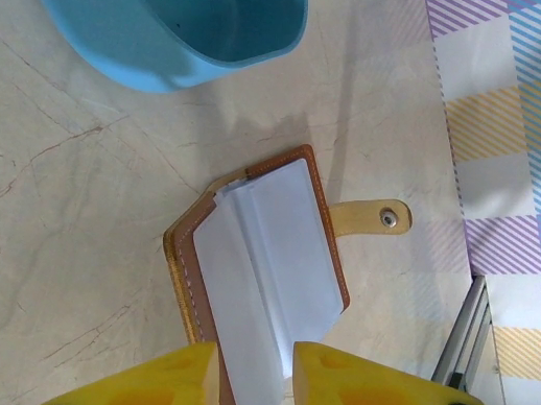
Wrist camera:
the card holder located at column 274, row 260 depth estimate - 19.6 cm.
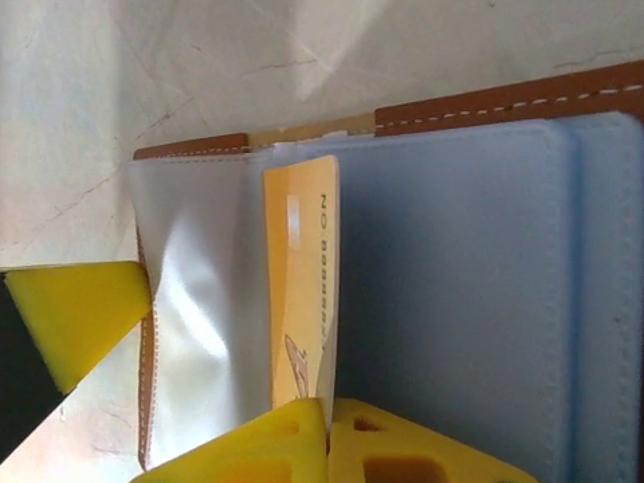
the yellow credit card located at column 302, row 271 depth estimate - 10.0 cm.
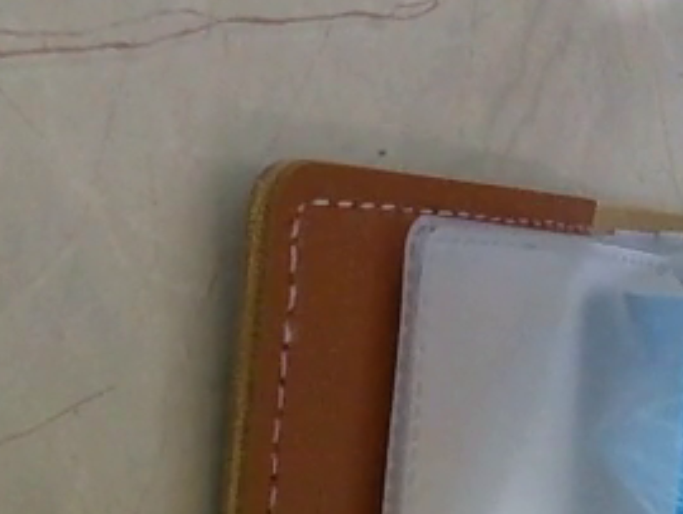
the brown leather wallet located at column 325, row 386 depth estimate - 9.0 cm.
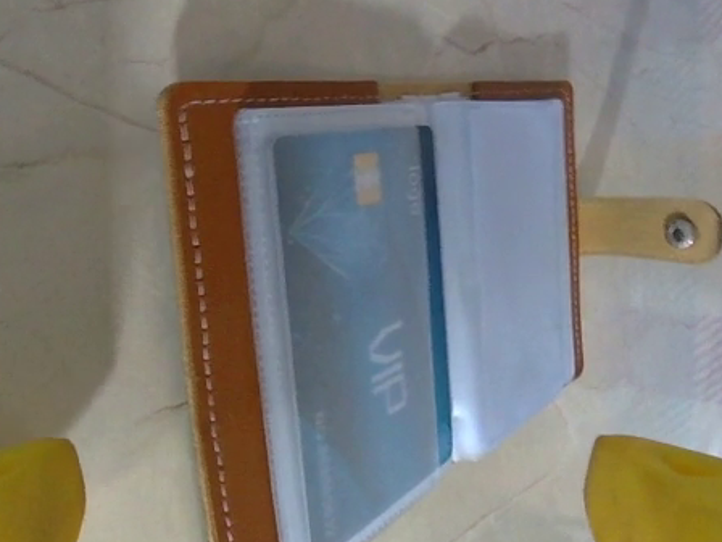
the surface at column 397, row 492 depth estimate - 14.9 cm.
